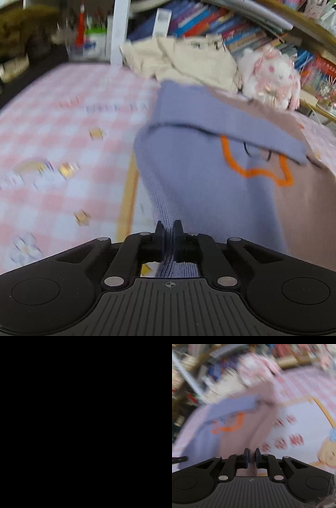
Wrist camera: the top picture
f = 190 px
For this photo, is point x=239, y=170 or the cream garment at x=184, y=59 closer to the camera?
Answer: Point x=239, y=170.
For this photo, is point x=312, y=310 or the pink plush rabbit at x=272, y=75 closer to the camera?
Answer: Point x=312, y=310.
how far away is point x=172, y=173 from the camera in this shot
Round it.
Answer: 24 centimeters.
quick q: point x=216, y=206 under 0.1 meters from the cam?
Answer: Nope.
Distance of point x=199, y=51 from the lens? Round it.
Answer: 47 centimeters.
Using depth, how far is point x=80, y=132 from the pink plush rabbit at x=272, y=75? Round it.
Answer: 47 centimeters.
